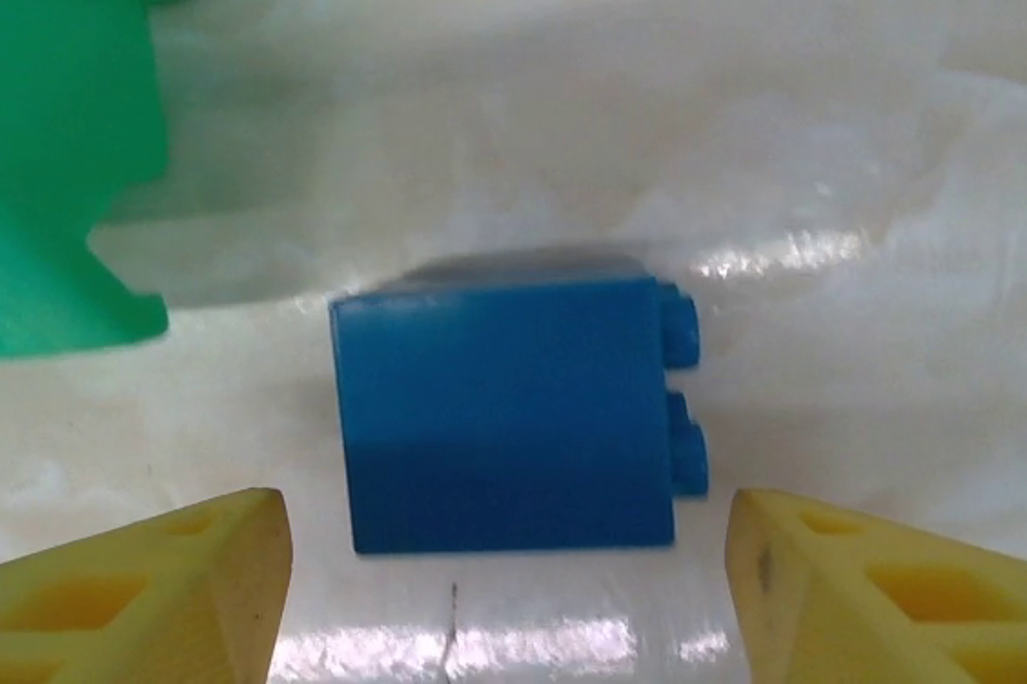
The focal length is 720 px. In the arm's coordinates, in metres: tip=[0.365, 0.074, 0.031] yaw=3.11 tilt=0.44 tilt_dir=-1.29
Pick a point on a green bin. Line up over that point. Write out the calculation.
Green bin: pixel (20, 84)
Where the gripper would land: (509, 525)
Error right in the picture ≈ -0.057 m
Error up in the picture ≈ 0.056 m
Picture right, in the arm's axes = (cos(yaw), sin(yaw)) = (cos(3.11), sin(3.11)) = (-1.000, 0.032)
Picture up, in the arm's axes = (-sin(yaw), cos(yaw)) = (-0.032, -1.000)
Move = error right × picture right + error up × picture up = -0.057 × (-1.000, 0.032) + 0.056 × (-0.032, -1.000) = (0.055, -0.058) m
Goal = tip + move = (0.365, 0.074) + (0.055, -0.058) = (0.420, 0.016) m
Distance to move = √(0.055² + (-0.058)²) = 0.080 m
Lined up before the move (within 0.02 m)? 0.080 ≥ 0.02, so no
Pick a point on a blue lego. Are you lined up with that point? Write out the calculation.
Blue lego: pixel (505, 412)
Where the gripper would land: (509, 525)
Error right in the picture ≈ 0.000 m
Error up in the picture ≈ 0.017 m
Picture right, in the arm's axes = (cos(yaw), sin(yaw)) = (cos(3.11), sin(3.11)) = (-1.000, 0.032)
Picture up, in the arm's axes = (-sin(yaw), cos(yaw)) = (-0.032, -1.000)
Move = error right × picture right + error up × picture up = 0.000 × (-1.000, 0.032) + 0.017 × (-0.032, -1.000) = (-0.001, -0.017) m
Goal = tip + move = (0.365, 0.074) + (-0.001, -0.017) = (0.364, 0.057) m
Distance to move = √((-0.001)² + (-0.017)²) = 0.017 m
Lined up (within 0.02 m)? 0.017 < 0.02, so yes
